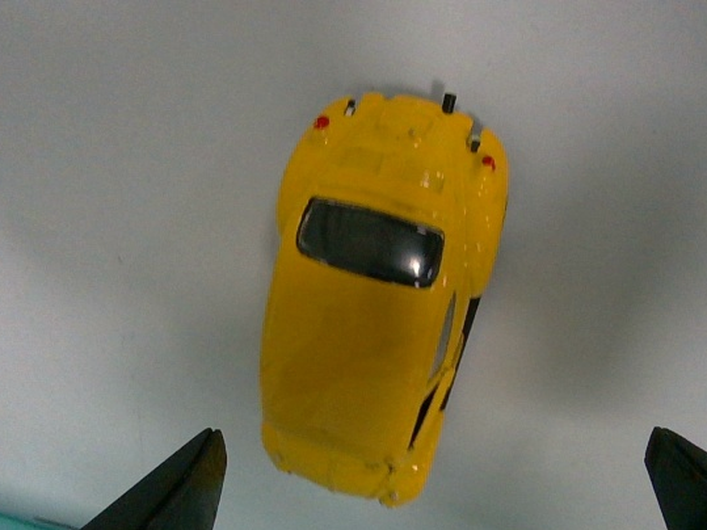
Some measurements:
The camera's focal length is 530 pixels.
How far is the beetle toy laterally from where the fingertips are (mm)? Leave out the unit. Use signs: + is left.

+10

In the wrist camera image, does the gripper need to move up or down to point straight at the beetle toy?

up

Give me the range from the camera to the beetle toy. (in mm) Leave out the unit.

88

